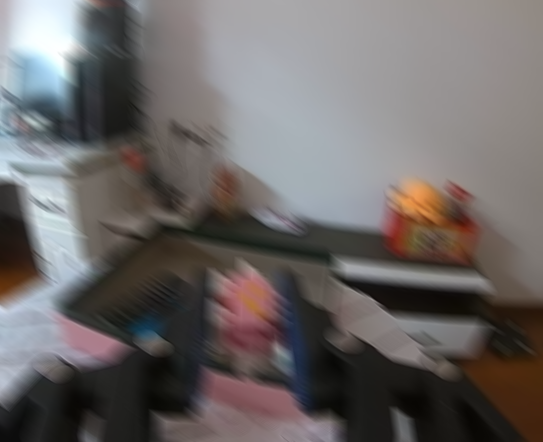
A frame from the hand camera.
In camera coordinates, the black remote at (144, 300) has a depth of 14.7 inches.
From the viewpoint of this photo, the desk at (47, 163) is 37.5 inches away.
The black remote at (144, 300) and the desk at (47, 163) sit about 35.4 inches from each other.
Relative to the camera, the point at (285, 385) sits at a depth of 9.9 inches.
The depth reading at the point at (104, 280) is 14.6 inches.
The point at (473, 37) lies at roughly 39.8 inches from the camera.
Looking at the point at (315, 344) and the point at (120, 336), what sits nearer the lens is the point at (315, 344).
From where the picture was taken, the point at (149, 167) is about 56.0 inches away.
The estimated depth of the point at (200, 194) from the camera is 57.4 inches.
